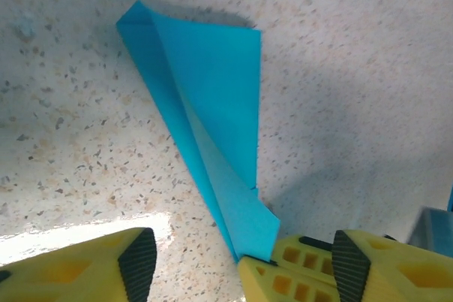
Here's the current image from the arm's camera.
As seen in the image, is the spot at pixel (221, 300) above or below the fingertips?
Below
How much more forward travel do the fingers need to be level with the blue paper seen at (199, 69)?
8.2 centimetres
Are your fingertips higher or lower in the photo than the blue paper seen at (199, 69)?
Lower
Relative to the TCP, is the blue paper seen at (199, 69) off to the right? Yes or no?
No
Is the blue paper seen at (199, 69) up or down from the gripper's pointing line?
Up
